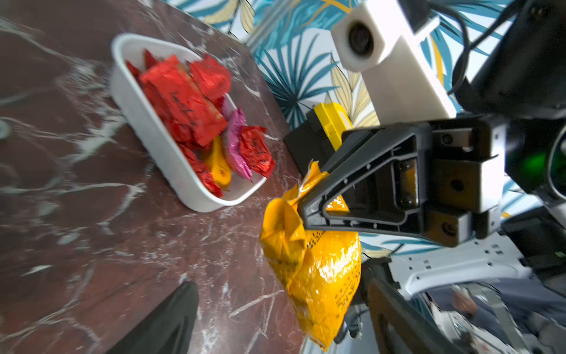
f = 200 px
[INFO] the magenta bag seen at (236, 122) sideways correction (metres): 0.073 left
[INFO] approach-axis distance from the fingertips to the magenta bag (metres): 0.259
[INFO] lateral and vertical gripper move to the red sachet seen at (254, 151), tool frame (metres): 0.047 left, 0.030 down
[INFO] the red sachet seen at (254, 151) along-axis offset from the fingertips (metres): 0.257
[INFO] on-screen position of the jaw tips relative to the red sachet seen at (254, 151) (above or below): below
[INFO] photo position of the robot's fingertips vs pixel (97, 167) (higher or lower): lower
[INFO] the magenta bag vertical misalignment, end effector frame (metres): 0.016 up
